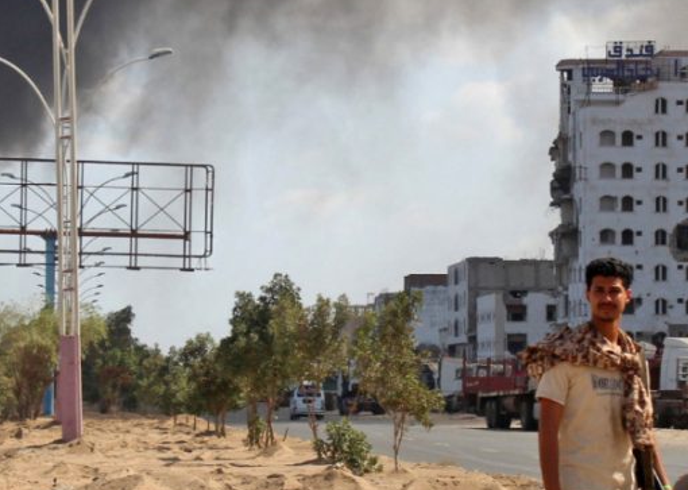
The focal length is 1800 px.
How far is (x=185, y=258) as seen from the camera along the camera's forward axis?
52062 millimetres

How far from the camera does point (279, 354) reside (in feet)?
112

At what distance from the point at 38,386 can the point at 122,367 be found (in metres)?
20.9

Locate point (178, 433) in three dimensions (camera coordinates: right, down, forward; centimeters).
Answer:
(-430, 491, 4689)

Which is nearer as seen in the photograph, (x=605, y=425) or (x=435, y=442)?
(x=605, y=425)

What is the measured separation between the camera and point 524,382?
57424mm

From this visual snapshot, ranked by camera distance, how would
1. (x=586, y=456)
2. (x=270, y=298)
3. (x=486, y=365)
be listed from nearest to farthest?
(x=586, y=456)
(x=270, y=298)
(x=486, y=365)

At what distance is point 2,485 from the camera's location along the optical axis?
21352 millimetres

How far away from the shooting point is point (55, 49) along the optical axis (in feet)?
106

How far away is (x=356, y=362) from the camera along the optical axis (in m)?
27.3

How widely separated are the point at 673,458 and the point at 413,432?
19.6m

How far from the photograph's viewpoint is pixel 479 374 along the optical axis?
64939mm

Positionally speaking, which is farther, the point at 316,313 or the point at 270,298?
the point at 270,298

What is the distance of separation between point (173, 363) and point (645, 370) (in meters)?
59.5

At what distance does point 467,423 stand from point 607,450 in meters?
64.1

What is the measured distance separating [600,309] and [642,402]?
40 cm

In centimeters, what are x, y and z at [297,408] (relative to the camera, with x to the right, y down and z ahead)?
(-203, 709, 7848)

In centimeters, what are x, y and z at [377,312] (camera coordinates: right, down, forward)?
(50, 102, 2733)

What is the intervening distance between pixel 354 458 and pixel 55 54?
12.4 meters

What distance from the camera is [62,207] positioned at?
1278 inches

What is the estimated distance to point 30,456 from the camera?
27043mm

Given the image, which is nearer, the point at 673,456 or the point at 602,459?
the point at 602,459

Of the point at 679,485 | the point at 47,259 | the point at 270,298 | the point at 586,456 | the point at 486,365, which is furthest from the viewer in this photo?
the point at 486,365
